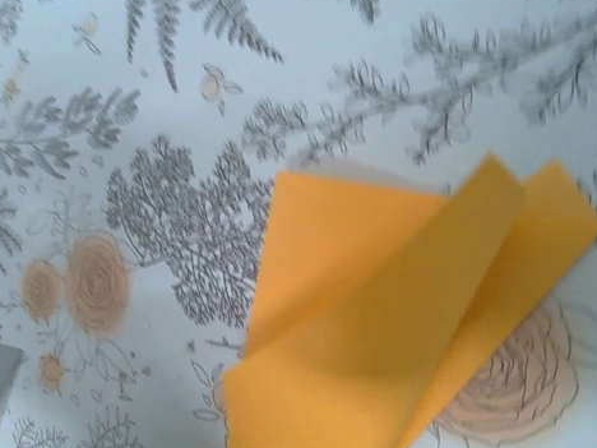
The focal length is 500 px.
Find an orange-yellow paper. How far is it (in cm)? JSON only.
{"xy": [468, 271], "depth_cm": 11.0}
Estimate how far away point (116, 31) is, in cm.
19.2
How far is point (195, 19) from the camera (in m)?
0.17
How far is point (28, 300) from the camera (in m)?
0.24
